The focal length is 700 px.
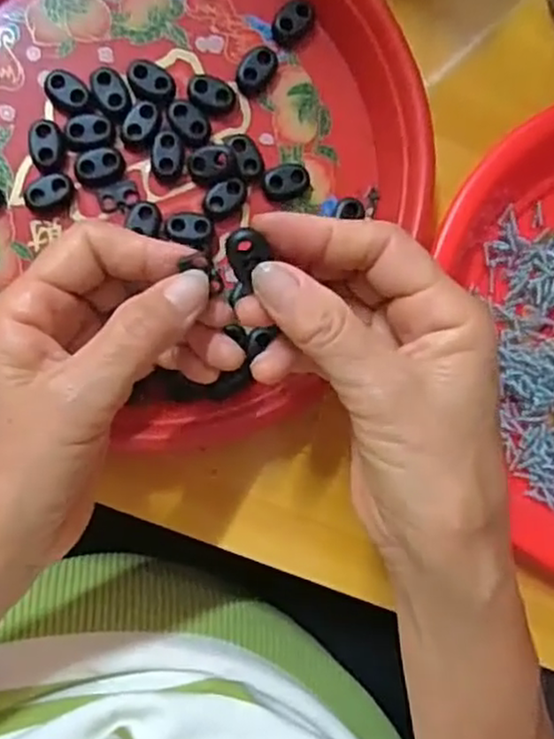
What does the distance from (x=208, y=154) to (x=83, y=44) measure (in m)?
0.07

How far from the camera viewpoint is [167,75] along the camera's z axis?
31.2 cm

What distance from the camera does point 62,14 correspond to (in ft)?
1.02

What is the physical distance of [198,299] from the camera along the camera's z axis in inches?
9.47

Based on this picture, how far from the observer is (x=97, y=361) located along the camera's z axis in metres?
0.22

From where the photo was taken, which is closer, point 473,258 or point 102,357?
point 102,357

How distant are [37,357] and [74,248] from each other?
40 millimetres

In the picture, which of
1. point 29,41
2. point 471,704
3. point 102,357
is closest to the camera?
point 102,357

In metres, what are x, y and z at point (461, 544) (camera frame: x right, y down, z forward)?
(0.060, 0.057, 0.231)

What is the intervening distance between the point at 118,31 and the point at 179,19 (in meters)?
0.03

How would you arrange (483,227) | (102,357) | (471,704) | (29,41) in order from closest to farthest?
1. (102,357)
2. (471,704)
3. (29,41)
4. (483,227)

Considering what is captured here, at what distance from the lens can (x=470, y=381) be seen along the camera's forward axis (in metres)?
0.23

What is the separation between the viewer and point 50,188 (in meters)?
0.30

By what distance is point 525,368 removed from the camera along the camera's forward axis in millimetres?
343

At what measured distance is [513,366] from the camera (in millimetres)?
342

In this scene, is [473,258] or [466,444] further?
[473,258]

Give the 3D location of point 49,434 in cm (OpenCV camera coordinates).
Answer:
(-7.1, 2.0, 21.5)

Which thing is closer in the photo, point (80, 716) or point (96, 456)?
point (96, 456)

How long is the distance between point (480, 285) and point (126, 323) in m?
0.19

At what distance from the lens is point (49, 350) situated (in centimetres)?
23.1

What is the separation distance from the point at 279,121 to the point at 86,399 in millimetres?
176

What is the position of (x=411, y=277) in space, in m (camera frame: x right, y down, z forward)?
(0.046, -0.031, 0.243)

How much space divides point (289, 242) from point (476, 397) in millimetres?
81
